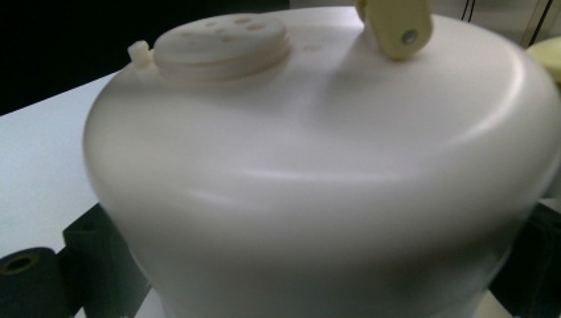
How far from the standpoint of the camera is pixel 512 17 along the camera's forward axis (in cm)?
102.3

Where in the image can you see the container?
[318, 164]

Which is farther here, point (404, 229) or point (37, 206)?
point (37, 206)

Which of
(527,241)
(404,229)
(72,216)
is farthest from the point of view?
(72,216)

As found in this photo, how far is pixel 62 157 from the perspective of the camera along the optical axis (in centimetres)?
24.1

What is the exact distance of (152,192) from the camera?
0.161 feet

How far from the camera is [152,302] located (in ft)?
0.433

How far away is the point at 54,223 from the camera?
182 millimetres

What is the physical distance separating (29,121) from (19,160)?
0.279 ft

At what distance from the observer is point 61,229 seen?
0.177 meters

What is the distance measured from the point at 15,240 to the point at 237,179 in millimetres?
205

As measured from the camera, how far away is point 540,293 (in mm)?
69

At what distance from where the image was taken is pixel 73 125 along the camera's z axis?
286mm

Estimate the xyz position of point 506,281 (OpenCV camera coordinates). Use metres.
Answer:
(0.060, 0.033, 0.076)

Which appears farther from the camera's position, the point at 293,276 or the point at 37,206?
the point at 37,206

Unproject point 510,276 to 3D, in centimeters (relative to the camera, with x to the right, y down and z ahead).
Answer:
(6.0, 3.1, 7.5)
